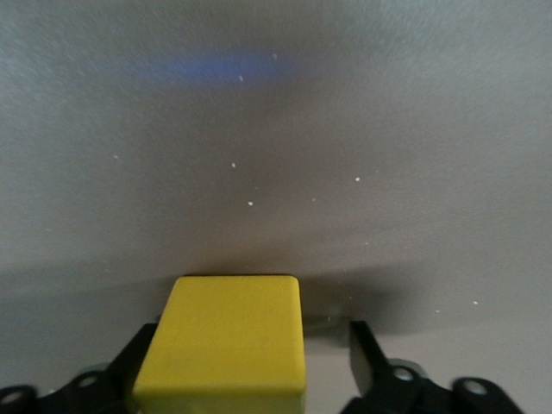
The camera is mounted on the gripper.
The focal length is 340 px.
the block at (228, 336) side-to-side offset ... left: 7 millimetres
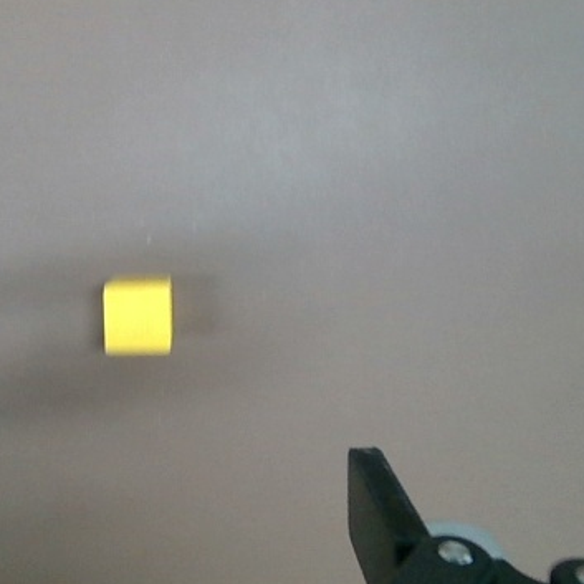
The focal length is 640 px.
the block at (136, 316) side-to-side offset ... left: 36 millimetres
